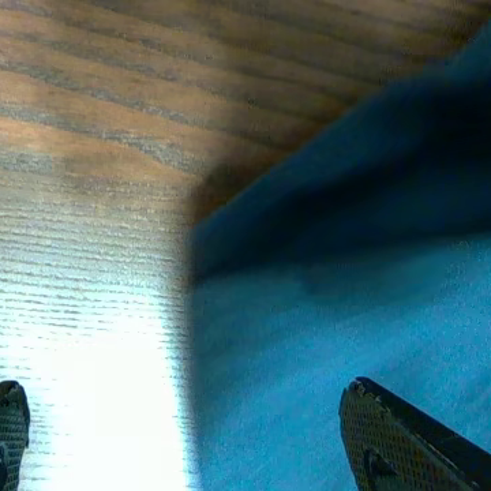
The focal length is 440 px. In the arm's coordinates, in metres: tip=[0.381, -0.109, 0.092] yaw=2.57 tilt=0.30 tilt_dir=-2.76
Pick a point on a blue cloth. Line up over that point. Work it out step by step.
Blue cloth: at (405, 265)
Spot straight below the gripper: (142, 273)
Offset right in the image ≈ 0.111 m
Offset up in the image ≈ 0.006 m
Image right, in the arm's axes = (cos(yaw), sin(yaw)) = (cos(2.57), sin(2.57)) = (-0.841, 0.541)
Image up, in the arm's axes = (-sin(yaw), cos(yaw)) = (-0.541, -0.841)
Move = offset right · image right + offset up · image up = 0.111 · (-0.841, 0.541) + 0.006 · (-0.541, -0.841) = (-0.097, 0.055) m
Target = tip + move = (0.381, -0.109) + (-0.097, 0.055) = (0.284, -0.054) m
Length of the move = √((-0.097)² + 0.055²) = 0.112 m
Lined up before moving (within 0.02 m)? 0.112 ≥ 0.02, so no
